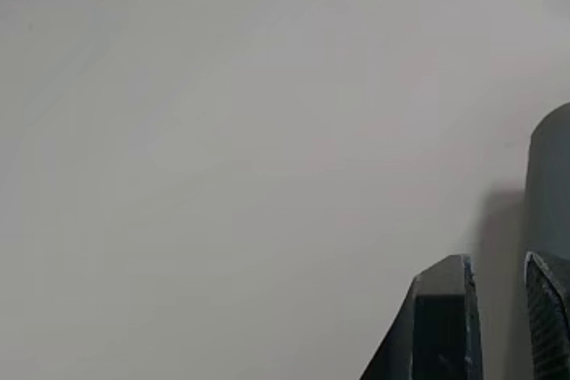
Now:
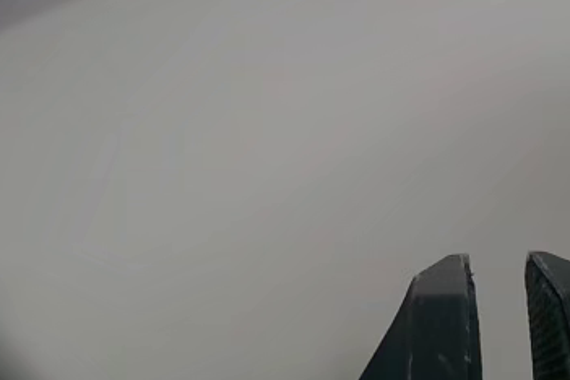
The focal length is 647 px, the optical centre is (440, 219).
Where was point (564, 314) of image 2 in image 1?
on the gripper
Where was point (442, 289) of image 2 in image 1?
on the gripper
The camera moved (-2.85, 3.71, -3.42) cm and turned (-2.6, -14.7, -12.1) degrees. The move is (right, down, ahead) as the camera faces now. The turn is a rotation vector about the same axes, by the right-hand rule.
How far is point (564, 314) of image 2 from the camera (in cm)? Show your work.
In image 1: it moves with the camera, so can't triangulate
Depth ≈ 7.5 cm
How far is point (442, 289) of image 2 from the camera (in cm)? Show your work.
In image 1: it moves with the camera, so can't triangulate
Depth ≈ 8.1 cm
